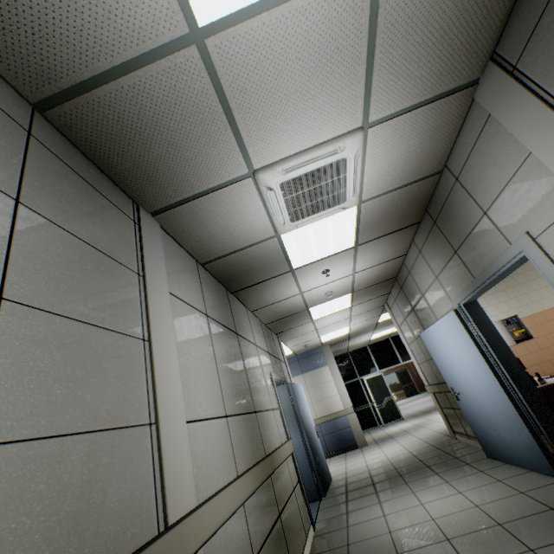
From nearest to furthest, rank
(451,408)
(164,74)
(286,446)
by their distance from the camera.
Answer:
(164,74) → (286,446) → (451,408)

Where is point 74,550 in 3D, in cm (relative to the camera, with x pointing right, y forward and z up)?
(-69, 95, -93)

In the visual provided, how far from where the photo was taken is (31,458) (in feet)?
3.03

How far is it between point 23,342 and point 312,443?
229 inches

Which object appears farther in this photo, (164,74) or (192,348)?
(192,348)

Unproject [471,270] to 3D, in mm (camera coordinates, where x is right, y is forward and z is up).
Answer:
(2321, 3309, 78)

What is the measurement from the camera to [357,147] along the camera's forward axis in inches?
94.3

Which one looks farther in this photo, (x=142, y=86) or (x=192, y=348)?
(x=192, y=348)

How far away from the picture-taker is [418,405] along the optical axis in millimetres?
14641

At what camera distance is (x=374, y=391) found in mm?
11805

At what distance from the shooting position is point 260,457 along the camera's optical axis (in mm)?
2932

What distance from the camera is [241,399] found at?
3.04 meters

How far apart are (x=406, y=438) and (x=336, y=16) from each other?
915 cm

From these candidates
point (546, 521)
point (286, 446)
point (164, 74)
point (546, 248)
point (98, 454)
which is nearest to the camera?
point (98, 454)

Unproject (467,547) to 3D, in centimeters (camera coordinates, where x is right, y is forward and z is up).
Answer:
(168, 246, -240)

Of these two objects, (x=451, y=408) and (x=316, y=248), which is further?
(x=451, y=408)

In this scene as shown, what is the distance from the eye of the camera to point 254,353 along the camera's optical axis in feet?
14.0

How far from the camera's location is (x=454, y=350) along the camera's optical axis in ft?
13.6

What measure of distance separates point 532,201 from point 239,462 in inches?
128

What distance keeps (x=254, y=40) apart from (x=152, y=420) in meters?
2.21

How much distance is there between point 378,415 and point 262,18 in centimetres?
1283

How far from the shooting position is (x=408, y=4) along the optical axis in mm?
1628

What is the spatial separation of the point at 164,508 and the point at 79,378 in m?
0.80
